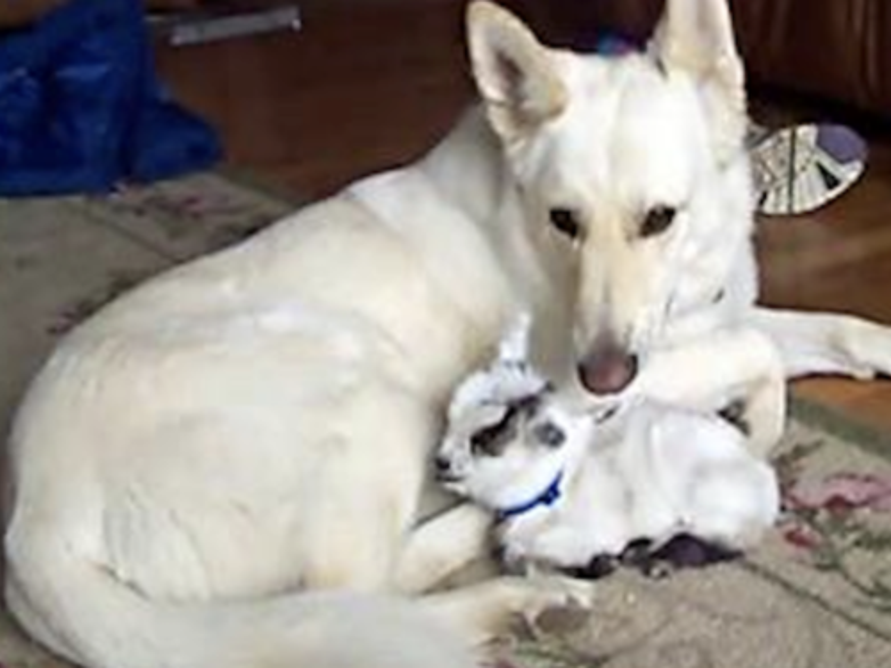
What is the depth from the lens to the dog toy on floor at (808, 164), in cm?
303.3
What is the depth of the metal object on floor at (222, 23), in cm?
434.4
